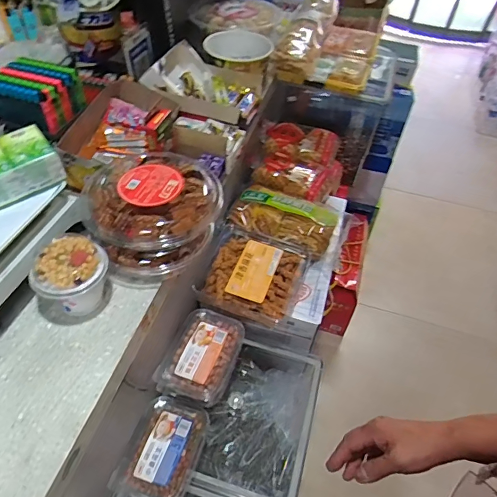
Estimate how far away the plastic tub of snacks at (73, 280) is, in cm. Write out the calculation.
Opposite edges: (69, 233), (69, 316)
Actual span ≈ 11.1 cm
Apparent span = 316 - 233 = 83 px
Focal length ≈ 420 px
Depth = focal length × actual span / apparent span = 420 × 11.1 / 83 = 56.2 cm
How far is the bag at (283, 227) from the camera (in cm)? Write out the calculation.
Opposite edges: (233, 203), (329, 243)
Actual span ≈ 23.8 cm
Apparent span = √((329 - 233)² + (243 - 203)²) = 104 px
Depth = focal length × actual span / apparent span = 420 × 23.8 / 104 = 96.1 cm
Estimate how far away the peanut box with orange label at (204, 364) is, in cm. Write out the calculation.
Opposite edges: (218, 313), (182, 397)
Actual span ≈ 17.2 cm
Apparent span = √((218 - 182)² + (397 - 313)²) = 91 px
Depth = focal length × actual span / apparent span = 420 × 17.2 / 91 = 79.4 cm
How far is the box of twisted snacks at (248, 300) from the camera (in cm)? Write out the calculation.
Opposite edges: (211, 262), (294, 296)
Actual span ≈ 18.9 cm
Apparent span = √((294 - 211)² + (296 - 262)²) = 90 px
Depth = focal length × actual span / apparent span = 420 × 18.9 / 90 = 88.2 cm
